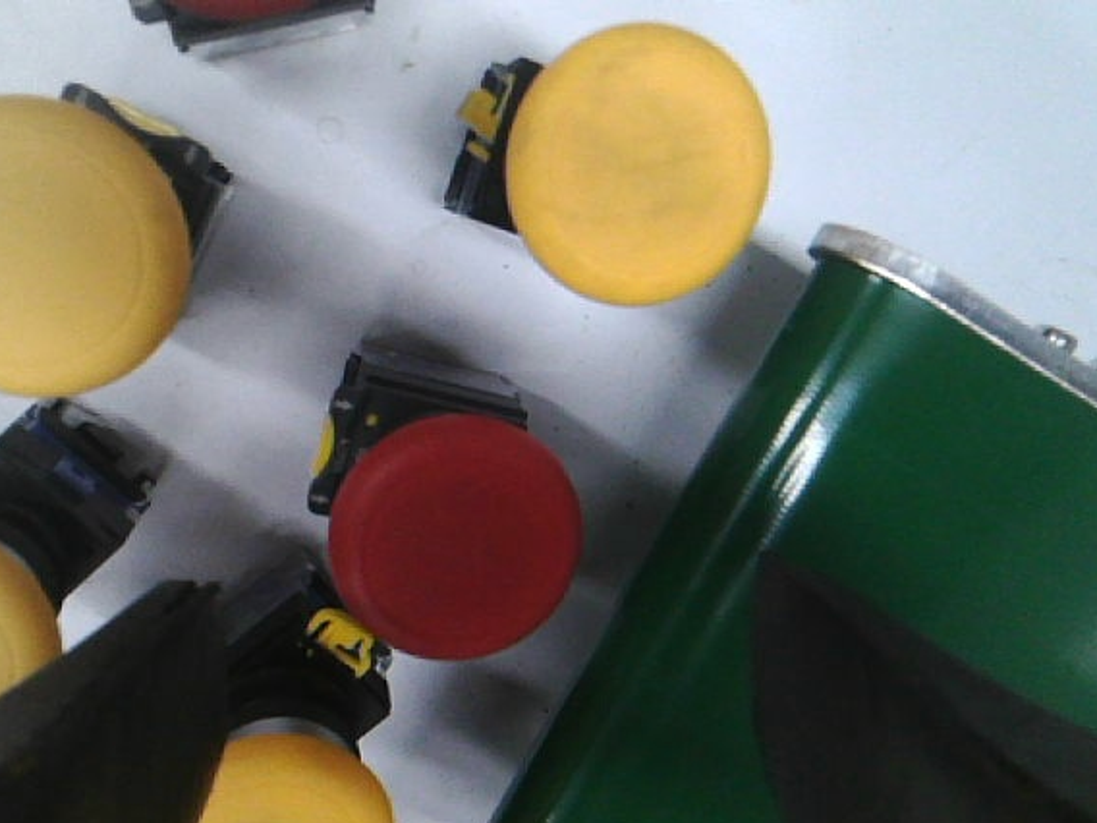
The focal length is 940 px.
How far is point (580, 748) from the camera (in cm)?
16.6
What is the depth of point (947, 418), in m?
0.15
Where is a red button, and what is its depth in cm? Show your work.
Location: (454, 532)
Edges: (331, 537), (580, 537)
Size in pixels = 580 − 331 = 249 px
Real size ≈ 3.7 cm
Depth = focal length × real size ÷ size in pixels = 940 × 3.7 ÷ 249 = 14.0 cm
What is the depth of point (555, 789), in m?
0.17
